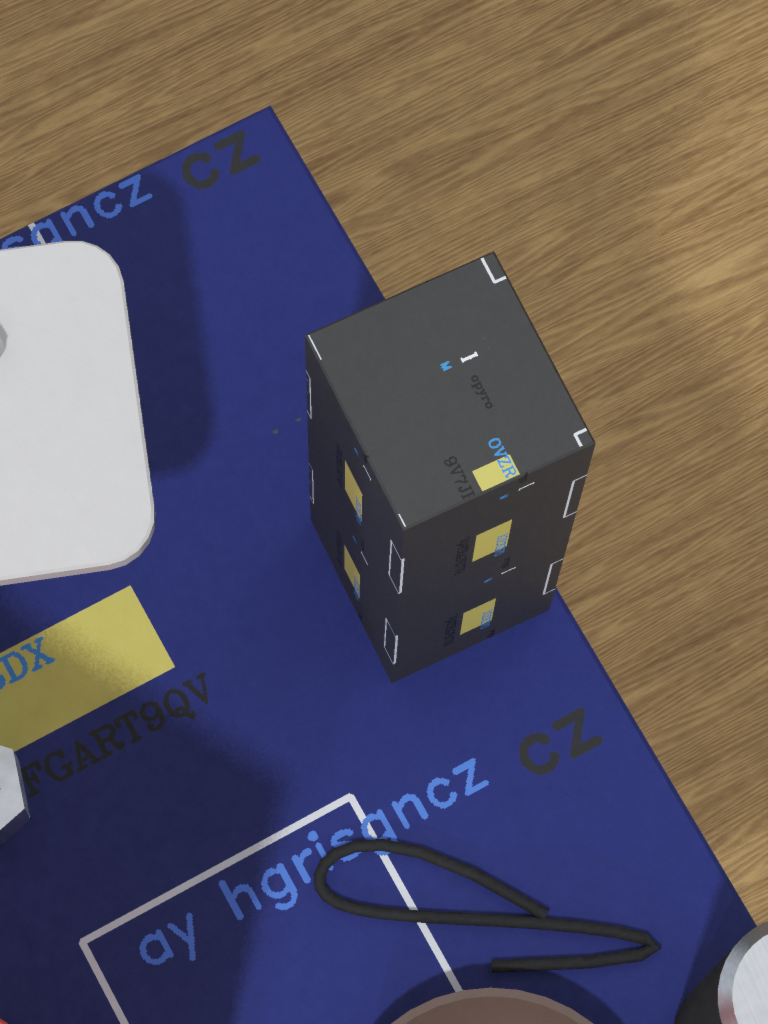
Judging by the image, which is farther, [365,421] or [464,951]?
[464,951]

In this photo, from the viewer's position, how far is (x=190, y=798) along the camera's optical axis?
1017 mm

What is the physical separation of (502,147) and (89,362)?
48.50 inches

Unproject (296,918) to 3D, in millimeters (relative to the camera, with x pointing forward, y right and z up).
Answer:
(1004, -32, -147)

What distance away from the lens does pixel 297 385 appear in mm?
1065

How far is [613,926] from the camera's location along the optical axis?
100.2 cm

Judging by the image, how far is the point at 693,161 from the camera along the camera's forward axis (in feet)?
6.953

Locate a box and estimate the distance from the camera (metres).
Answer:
(442, 464), 0.849 metres

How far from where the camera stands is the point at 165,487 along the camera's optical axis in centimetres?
105.2

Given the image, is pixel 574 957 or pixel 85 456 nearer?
pixel 85 456

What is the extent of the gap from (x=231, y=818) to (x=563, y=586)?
1.021 metres

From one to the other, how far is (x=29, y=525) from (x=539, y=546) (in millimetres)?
172

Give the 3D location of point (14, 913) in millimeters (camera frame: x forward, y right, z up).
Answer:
(1003, -134, -145)

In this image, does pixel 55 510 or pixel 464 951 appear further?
pixel 464 951

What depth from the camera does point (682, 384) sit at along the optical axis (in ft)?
6.776

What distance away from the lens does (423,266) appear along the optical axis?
2.090 m

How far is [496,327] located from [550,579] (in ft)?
0.515

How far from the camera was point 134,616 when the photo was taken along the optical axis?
1.037m
